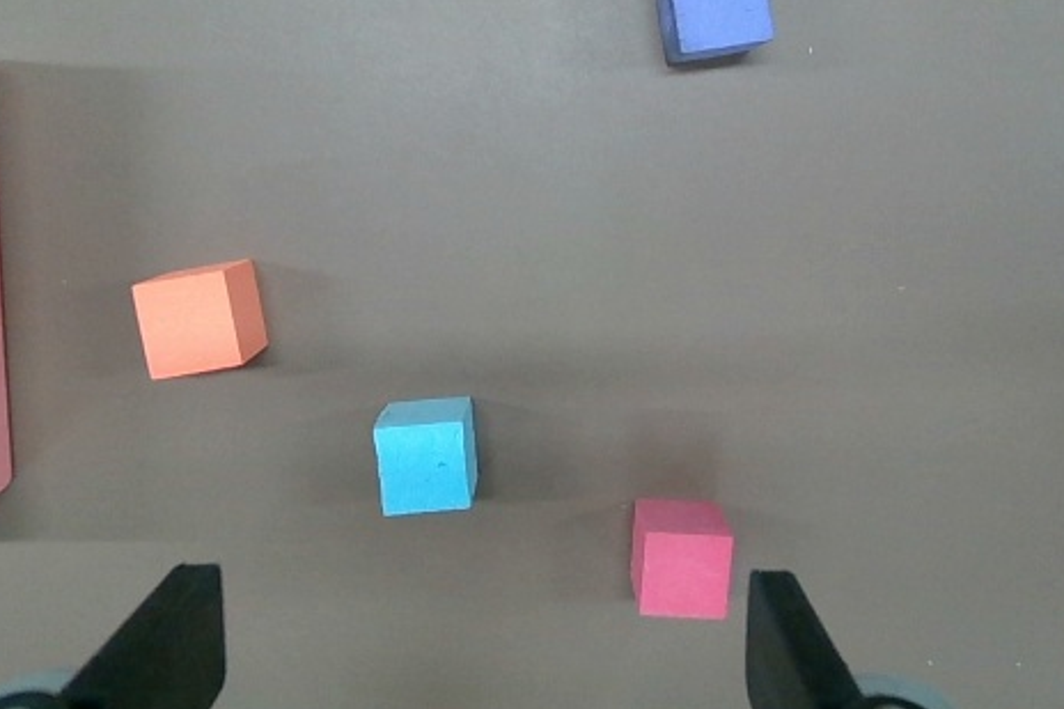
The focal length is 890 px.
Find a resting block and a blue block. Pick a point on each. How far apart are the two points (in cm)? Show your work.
Resting block: pixel (679, 535), depth ≈ 58.3 cm
Blue block: pixel (425, 437), depth ≈ 57.0 cm
Difference in the image plane ≈ 17.9 cm
Depth difference = 58.3 - 57.0 = 1.3 cm
Total distance = sqrt(difference in the image plane^2 + depth difference^2) = sqrt(17.9^2 + 1.3^2) = 17.9 cm
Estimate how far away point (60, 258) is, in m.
0.615
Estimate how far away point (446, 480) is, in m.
0.574
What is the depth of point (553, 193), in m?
0.616
